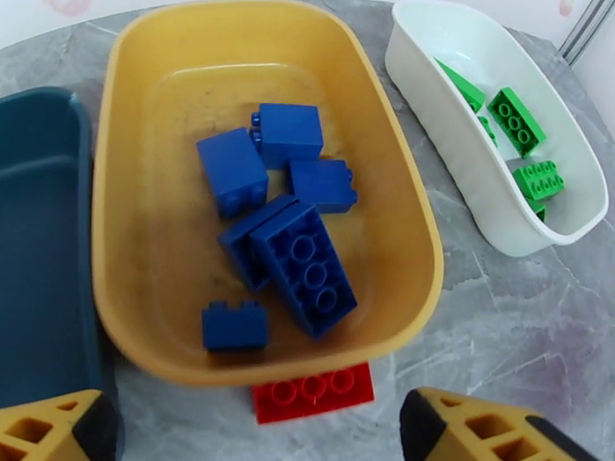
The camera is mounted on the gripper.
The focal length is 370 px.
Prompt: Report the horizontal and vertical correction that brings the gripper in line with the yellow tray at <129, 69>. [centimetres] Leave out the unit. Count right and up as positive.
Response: (-8.9, 7.9)

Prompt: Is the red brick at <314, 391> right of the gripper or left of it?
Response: right

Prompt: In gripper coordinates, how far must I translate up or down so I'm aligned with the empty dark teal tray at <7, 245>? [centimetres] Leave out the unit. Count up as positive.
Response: -2.1

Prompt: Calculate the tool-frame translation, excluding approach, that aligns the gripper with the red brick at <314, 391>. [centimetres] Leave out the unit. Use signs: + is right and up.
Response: (2.6, -7.2)

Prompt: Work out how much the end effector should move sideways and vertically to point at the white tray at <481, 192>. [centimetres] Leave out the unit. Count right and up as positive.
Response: (15.4, 0.6)

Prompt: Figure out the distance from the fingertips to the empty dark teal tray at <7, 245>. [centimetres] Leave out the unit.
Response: 21.6

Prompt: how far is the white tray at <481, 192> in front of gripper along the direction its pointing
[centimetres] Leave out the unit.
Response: 15.3

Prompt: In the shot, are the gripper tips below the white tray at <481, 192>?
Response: yes

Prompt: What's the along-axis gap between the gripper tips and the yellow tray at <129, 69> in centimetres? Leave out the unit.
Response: 18.6

